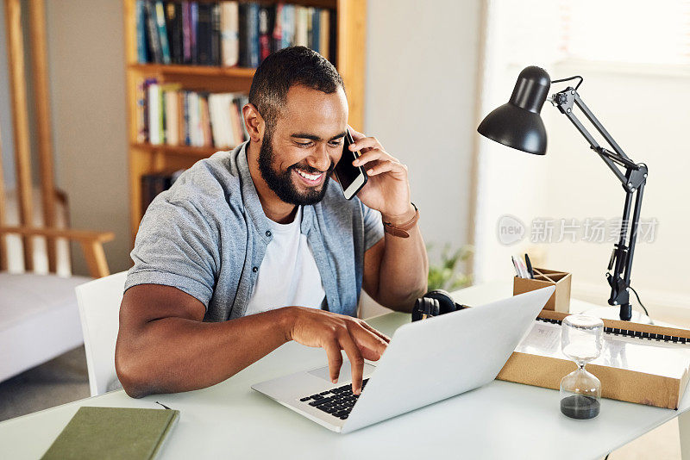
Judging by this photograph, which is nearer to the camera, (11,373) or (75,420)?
(75,420)

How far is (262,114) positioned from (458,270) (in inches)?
72.9

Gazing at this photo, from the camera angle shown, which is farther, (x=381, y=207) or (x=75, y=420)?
(x=381, y=207)

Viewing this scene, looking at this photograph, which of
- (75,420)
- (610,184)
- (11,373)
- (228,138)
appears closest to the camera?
(75,420)

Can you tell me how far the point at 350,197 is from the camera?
1642 mm

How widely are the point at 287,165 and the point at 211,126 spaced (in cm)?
183

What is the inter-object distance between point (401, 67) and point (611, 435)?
89.0 inches

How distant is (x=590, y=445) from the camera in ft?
3.46

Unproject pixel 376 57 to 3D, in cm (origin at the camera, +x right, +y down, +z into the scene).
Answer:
(13, -73, 316)

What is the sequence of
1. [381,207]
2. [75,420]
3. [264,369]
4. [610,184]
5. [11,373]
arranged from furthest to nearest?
[610,184], [11,373], [381,207], [264,369], [75,420]

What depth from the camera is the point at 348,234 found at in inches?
67.2

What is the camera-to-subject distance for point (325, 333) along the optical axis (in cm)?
111

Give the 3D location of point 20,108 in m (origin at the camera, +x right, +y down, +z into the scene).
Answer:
(-1.44, -0.54, 3.31)

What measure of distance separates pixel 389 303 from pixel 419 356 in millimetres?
746

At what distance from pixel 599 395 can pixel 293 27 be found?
227 cm

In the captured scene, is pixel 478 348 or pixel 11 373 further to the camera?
pixel 11 373

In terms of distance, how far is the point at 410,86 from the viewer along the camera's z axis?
312 centimetres

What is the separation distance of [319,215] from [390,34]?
65.5 inches

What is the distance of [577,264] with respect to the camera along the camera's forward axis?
13.5ft

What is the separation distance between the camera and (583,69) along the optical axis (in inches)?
151

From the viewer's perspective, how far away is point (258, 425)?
110 cm

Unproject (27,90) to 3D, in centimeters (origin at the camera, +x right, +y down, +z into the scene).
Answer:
(-222, -98, 520)

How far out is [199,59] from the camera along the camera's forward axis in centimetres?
319
